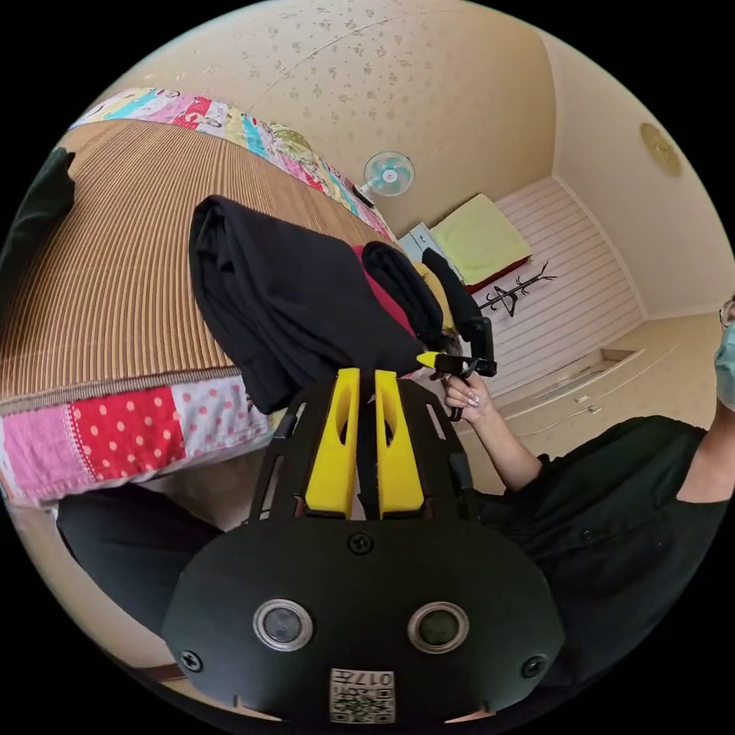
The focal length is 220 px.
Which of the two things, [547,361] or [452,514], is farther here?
[547,361]

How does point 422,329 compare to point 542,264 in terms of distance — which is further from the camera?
point 542,264

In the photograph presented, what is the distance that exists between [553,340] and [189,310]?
3181mm

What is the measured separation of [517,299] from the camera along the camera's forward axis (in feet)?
7.212

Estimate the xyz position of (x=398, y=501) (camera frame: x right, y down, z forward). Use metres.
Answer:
(0.009, 0.040, 0.062)

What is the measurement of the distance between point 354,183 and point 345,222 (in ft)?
3.756

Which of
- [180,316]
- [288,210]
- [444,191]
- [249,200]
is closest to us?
[180,316]

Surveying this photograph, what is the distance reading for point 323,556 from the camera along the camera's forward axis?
4.2cm

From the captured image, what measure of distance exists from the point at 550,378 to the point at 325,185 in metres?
3.067

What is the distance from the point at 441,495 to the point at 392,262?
68.3 centimetres

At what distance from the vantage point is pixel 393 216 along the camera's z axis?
2.014 metres

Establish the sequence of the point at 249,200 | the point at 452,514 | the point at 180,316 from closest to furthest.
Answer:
the point at 452,514, the point at 180,316, the point at 249,200

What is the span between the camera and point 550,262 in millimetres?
1905

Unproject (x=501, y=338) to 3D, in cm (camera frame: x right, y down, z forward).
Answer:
(167.7, -48.6, 243.8)

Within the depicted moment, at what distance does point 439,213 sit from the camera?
218.3 centimetres

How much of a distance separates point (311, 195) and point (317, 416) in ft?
3.355

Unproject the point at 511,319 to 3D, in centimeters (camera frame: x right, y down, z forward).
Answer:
(178.1, -71.1, 232.9)

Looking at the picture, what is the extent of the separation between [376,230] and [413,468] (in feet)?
4.964

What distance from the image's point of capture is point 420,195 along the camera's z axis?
1.834 meters

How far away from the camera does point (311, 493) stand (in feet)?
0.207

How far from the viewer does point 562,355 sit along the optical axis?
2.083 meters

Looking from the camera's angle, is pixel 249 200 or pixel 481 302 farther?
pixel 481 302

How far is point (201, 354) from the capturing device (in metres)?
0.202
